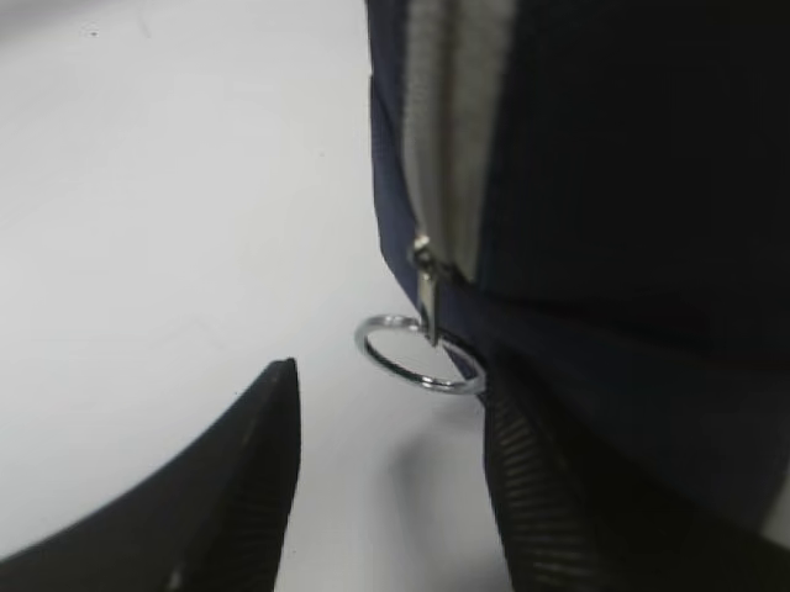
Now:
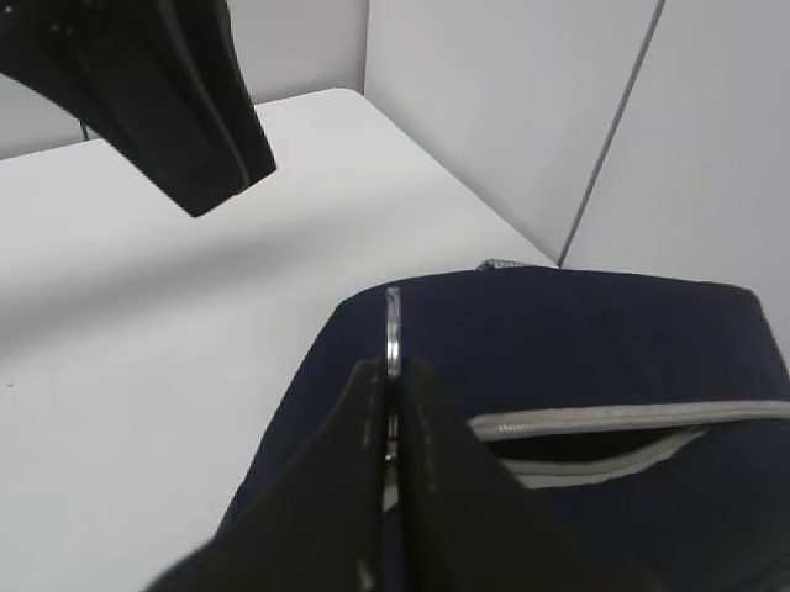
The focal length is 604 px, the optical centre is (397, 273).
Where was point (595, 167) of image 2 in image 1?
out of view
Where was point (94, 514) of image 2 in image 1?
[213, 140]
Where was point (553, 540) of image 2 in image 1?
on the gripper
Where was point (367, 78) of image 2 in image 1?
out of view
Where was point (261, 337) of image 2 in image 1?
out of view
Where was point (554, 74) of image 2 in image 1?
out of view
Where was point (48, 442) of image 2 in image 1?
[149, 79]
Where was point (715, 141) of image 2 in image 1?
out of view
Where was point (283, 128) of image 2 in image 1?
out of view
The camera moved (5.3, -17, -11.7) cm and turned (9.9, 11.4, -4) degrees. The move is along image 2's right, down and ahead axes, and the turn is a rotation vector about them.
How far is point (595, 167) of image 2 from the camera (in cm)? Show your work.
Match in image 1: out of view, so can't triangulate
Depth by eye: about 50.7 cm
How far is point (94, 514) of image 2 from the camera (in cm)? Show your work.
Match in image 1: (213, 140)
Lens distortion: small
Corrected for the turn = (213, 140) rotated by (-9.9, -11.4, 4) degrees = (85, 223)
Shift in y = 223 - 514 = -291 px
Pixels from centre = 223 - 273 = -50 px
Depth = (focal length * move down - pixels from centre * move ahead) / shift = (604 * (-17) - (-50) * (-11.7)) / (-291) = (-10268 - 585) / (-291) = -10853 / (-291) = 37.3 cm
